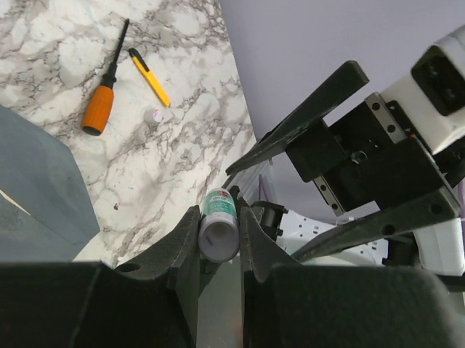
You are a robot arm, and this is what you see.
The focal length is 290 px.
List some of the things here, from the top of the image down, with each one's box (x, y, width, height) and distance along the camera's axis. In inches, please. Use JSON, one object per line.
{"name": "orange screwdriver", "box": [81, 19, 48, 117], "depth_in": 13.9}
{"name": "yellow utility knife", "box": [128, 48, 42, 59], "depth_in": 16.7}

